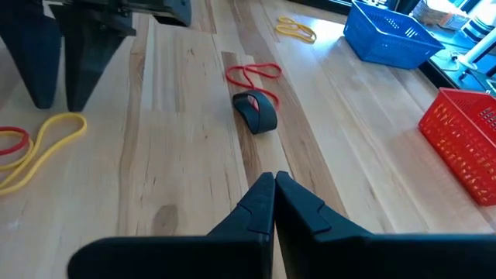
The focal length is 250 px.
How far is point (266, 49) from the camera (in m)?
0.361
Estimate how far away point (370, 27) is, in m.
0.408
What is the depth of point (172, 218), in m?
0.175
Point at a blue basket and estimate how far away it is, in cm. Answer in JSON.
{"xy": [390, 39], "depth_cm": 40.2}
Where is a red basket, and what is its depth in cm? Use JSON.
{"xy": [457, 125], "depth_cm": 29.9}
